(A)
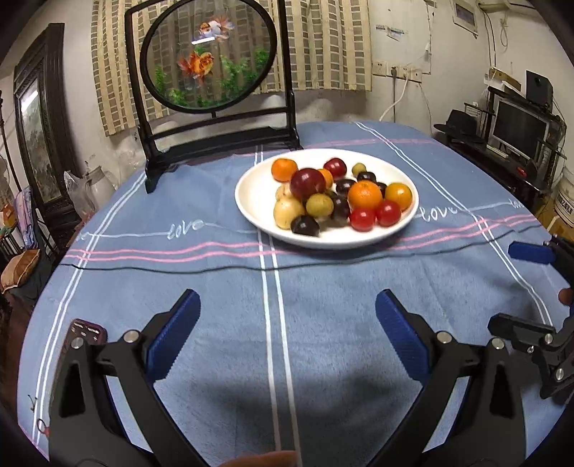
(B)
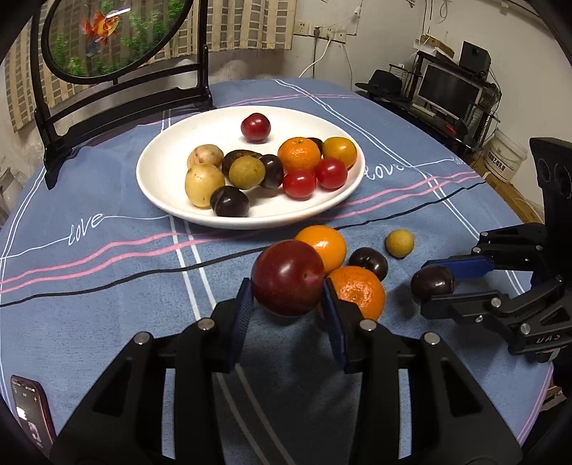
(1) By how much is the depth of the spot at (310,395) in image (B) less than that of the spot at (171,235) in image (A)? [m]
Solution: 0.174 m
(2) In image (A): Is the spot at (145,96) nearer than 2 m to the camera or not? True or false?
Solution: true
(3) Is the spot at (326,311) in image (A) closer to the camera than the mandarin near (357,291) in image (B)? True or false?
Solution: false
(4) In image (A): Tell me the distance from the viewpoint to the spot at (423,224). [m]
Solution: 0.255 m
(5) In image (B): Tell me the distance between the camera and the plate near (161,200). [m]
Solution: 0.161 m
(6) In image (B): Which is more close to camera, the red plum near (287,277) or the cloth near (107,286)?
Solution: the red plum
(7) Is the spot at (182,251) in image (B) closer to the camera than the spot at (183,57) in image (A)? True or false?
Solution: true
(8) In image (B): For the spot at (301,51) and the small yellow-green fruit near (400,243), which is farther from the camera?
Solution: the spot at (301,51)
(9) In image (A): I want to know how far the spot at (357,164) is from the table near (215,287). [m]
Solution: 0.280 m
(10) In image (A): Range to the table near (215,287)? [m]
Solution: 0.209 m
